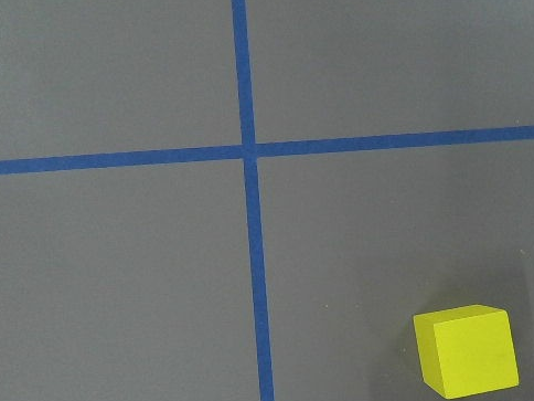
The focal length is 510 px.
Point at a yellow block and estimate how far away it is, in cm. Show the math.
Position in the image: (465, 344)
Edges: (420, 359), (512, 343)
Apparent size = √((512 - 420)² + (359 - 343)²) = 93 px
Real size ≈ 6.2 cm
Depth = focal length · real size / apparent size = 510 · 6.2 / 93 = 34.0 cm
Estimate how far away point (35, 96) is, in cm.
37.2
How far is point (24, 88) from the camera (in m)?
0.372
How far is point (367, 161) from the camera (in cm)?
37.8
